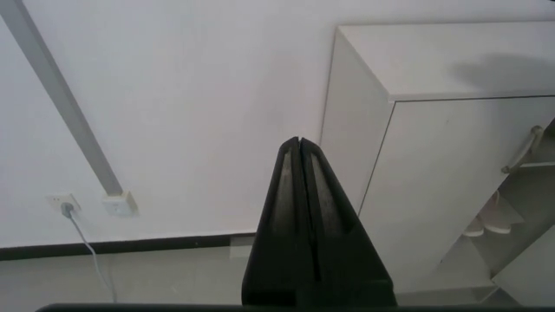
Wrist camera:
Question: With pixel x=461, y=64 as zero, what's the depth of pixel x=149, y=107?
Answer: 24.3 cm

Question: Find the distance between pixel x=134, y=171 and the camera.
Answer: 75.4 cm

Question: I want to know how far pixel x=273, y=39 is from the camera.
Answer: 55.8 cm

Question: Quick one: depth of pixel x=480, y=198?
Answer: 50.0 cm

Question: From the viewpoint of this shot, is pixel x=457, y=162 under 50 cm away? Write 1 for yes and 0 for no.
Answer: 1

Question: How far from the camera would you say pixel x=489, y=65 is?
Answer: 39.0 cm

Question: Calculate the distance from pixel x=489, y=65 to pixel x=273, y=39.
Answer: 36.2 cm

